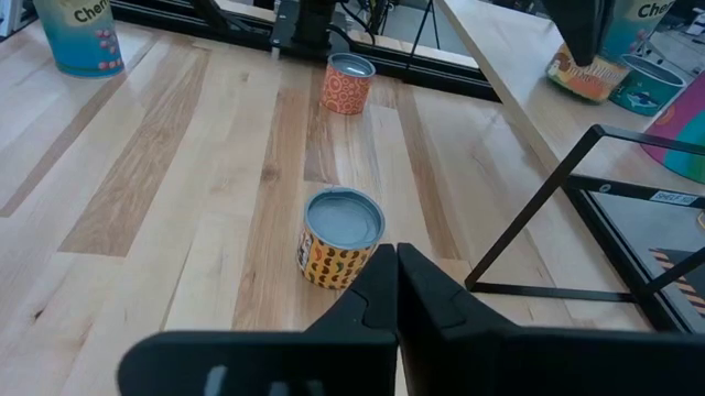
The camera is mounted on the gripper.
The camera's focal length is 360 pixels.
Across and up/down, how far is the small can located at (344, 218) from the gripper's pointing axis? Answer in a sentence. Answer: It's 0.9 inches to the left and 2.3 inches down in the gripper's frame.
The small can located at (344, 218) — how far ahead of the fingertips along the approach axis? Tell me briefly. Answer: Looks like 6.7 inches.
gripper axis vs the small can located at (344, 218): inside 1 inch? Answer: no
